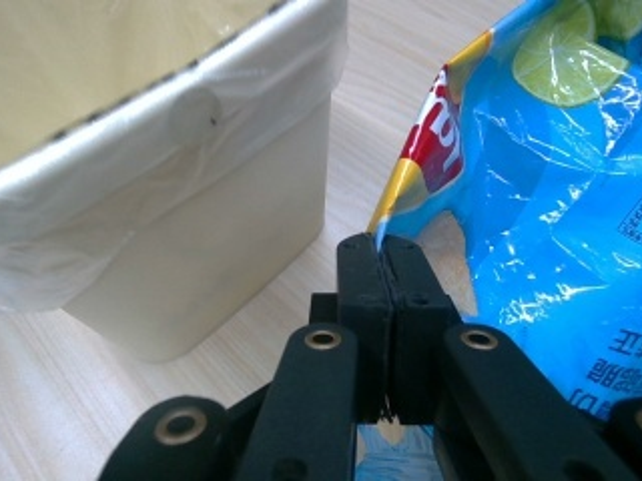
more distant: the bin at pixel (161, 189) or the spot at (129, 119) - the bin at pixel (161, 189)
farther item, the spot at (340, 129) vs the spot at (185, 319) - the spot at (340, 129)
the spot at (237, 89)-the spot at (275, 139) closer to camera - the spot at (237, 89)
the spot at (191, 201) depth (from camera) - 0.156 m
